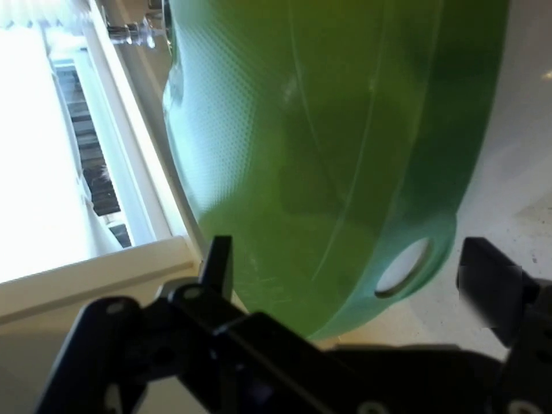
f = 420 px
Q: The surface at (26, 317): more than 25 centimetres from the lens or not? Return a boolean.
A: true
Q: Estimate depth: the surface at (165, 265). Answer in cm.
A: approx. 67.2 centimetres
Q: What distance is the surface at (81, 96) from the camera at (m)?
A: approx. 1.006 metres
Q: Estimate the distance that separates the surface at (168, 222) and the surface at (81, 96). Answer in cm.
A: approx. 46.3 centimetres
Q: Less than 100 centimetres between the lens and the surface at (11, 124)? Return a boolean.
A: true
